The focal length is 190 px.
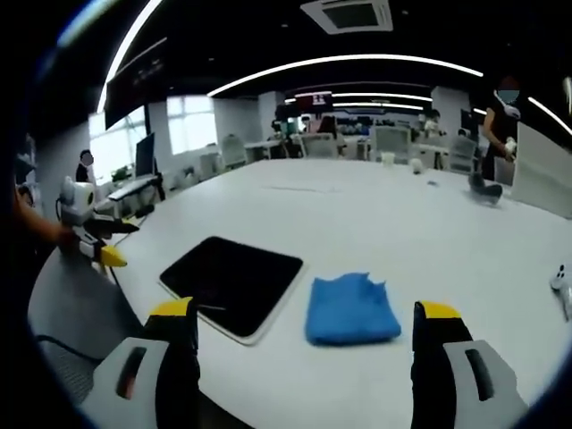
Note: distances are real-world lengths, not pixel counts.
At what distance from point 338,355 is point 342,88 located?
6606 mm

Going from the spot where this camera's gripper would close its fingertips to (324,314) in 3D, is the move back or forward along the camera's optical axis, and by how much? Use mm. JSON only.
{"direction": "forward", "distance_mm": 60}

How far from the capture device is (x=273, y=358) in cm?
15.5

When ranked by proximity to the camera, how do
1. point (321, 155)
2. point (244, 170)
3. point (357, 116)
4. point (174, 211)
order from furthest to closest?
point (357, 116) → point (321, 155) → point (244, 170) → point (174, 211)

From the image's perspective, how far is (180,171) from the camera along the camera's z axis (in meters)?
4.199

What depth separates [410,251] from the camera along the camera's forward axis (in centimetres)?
28.8

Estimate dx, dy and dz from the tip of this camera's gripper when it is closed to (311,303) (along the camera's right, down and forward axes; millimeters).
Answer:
(5, 48, 83)

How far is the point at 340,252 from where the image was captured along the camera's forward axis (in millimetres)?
313

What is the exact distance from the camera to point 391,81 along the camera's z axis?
149.36 inches

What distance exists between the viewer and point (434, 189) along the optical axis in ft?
1.887

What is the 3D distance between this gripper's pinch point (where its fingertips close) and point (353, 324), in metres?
0.081

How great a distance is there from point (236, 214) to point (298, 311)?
1.162 ft

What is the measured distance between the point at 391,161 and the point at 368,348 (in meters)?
0.914

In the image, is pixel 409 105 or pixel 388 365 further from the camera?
pixel 409 105

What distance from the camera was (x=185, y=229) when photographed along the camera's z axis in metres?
0.438

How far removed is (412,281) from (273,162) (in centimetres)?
117.0

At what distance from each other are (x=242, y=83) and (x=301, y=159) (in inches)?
208.91

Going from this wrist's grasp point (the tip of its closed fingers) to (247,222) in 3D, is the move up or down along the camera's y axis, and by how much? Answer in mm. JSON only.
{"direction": "up", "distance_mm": 44}

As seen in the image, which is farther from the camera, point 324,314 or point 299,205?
point 299,205

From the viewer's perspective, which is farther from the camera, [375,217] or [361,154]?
[361,154]

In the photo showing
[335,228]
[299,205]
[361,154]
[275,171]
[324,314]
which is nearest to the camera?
[324,314]

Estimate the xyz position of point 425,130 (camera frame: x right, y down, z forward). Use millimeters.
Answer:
(2722, -1866, 3030)

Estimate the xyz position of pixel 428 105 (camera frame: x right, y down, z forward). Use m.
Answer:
(4.064, -3.540, 4.033)

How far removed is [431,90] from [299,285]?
6.392 meters

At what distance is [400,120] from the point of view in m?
4.739

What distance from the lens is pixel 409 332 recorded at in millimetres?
159

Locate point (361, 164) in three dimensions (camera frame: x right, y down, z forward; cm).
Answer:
(35.0, -29.6, 97.6)
